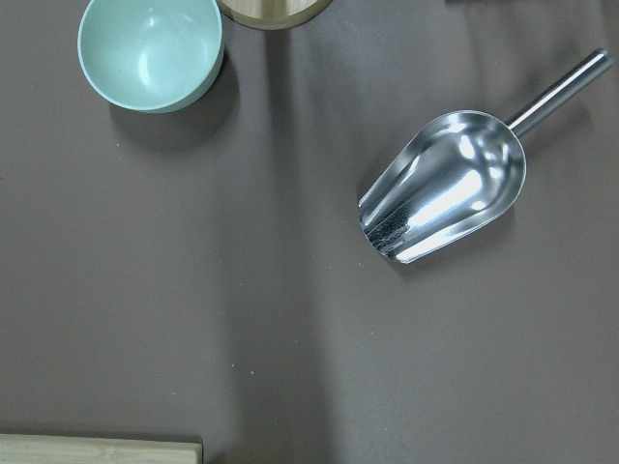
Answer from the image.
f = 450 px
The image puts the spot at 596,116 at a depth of 41 cm.
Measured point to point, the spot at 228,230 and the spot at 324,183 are 10 cm apart.
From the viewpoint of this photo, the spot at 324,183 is 43 cm away.
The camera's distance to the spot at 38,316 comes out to 45 cm.
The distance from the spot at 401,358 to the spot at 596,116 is 29 cm.
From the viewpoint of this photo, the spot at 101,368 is 44 cm away.
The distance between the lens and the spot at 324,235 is 43 cm.
